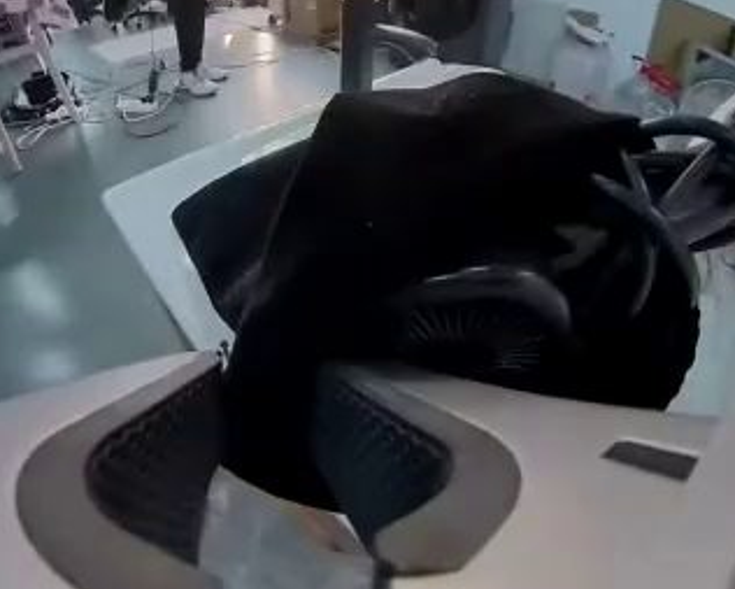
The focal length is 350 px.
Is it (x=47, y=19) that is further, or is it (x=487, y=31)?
(x=487, y=31)

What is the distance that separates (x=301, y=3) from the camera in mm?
2085

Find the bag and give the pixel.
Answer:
(464, 187)

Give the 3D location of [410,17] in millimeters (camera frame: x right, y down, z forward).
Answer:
(334, -1512, 1610)

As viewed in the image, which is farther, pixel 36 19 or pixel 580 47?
pixel 580 47

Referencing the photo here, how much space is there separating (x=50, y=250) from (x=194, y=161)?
34.17 inches

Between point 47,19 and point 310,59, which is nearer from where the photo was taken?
point 47,19

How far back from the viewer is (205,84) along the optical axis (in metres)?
1.516

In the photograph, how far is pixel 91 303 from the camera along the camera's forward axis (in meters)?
0.703

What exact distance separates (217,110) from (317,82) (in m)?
0.650

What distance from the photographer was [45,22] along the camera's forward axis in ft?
2.425

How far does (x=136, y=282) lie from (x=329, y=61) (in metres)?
1.961

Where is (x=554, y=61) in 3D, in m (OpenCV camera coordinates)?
(1.027, -1.078, 1.500)

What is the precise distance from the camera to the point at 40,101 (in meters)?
1.183

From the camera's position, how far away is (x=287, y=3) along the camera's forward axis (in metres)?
2.161

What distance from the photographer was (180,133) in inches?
47.50

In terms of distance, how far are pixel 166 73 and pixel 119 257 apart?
1610 mm

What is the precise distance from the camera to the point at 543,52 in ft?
6.227
